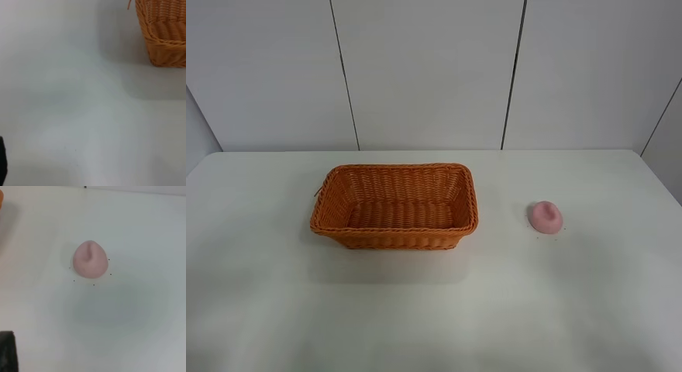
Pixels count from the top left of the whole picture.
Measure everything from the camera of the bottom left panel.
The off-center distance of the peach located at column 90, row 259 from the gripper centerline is 1.4in left.
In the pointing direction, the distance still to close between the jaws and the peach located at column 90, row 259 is 14.4in.
